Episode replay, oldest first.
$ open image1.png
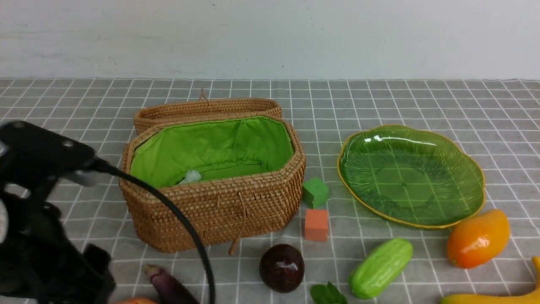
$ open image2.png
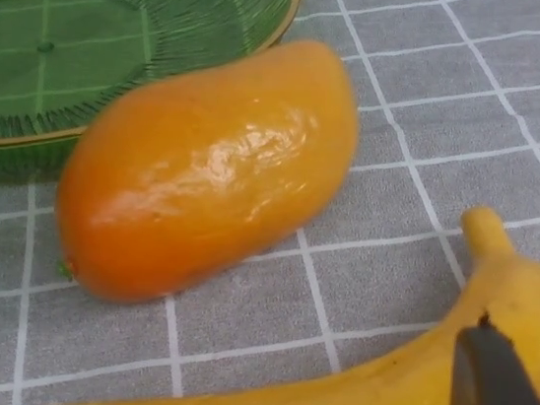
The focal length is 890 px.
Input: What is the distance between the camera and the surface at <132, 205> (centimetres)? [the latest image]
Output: 26.0cm
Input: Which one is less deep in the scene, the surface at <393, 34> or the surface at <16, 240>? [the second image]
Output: the surface at <16, 240>
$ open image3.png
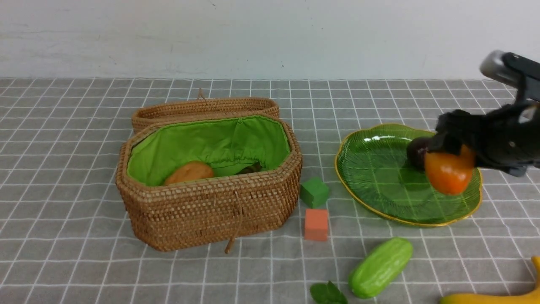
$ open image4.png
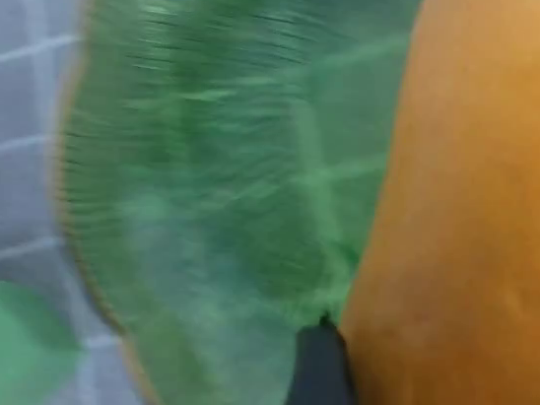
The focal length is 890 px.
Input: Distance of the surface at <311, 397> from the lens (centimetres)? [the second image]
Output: 22.4cm
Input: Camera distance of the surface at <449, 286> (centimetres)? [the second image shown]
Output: 29.5cm
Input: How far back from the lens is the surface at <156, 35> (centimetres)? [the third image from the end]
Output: 41.5cm
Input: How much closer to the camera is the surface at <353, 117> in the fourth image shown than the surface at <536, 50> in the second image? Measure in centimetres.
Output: 8.8cm
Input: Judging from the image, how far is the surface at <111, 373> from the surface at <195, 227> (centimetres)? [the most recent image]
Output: 5.8cm
